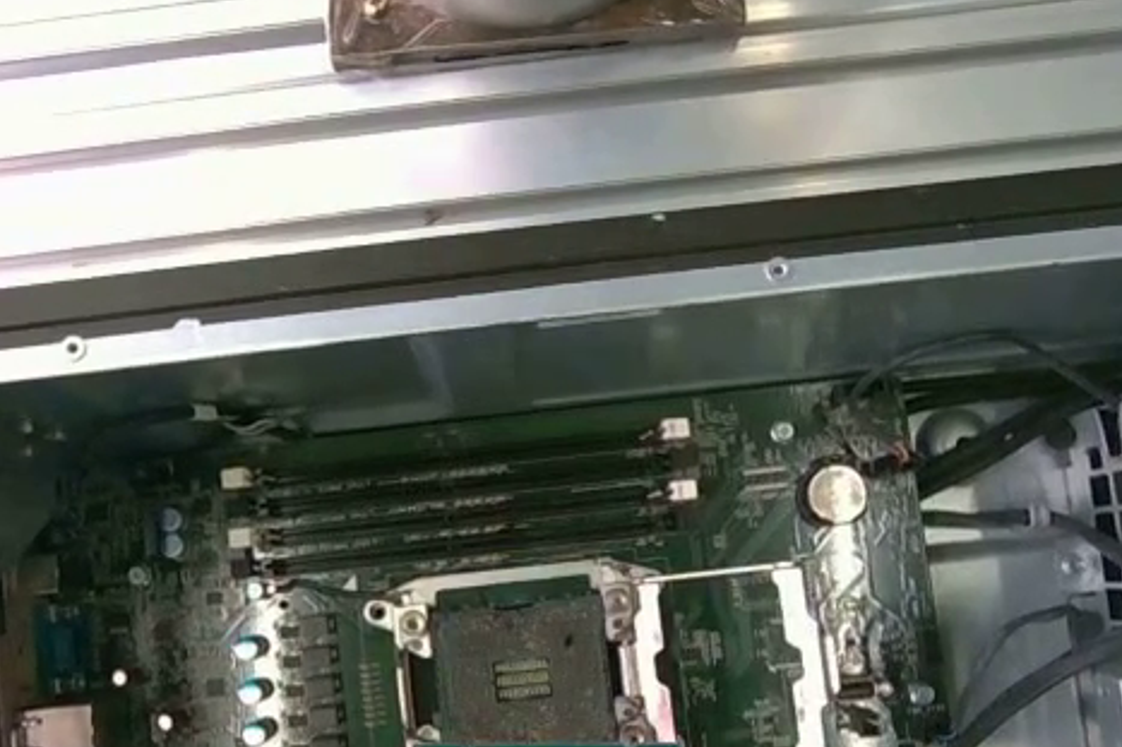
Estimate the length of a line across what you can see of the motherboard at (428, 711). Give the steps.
Real size ≈ 30.1 cm
Opposite edges: (19, 745), (931, 671)
Size in the image = √((931 - 19)² + (745 - 671)²) = 915 px
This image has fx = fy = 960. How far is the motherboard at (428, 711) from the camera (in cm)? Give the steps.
Distance = focal length × real size / size in the image = 960 × 30.1 / 915 = 31.6 cm
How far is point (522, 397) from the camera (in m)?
0.313
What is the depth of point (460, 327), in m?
0.185
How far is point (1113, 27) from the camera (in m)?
0.350
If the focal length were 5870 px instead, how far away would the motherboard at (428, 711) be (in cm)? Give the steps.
Distance = focal length × real size / size in the image = 5870 × 30.1 / 915 = 193.1 cm
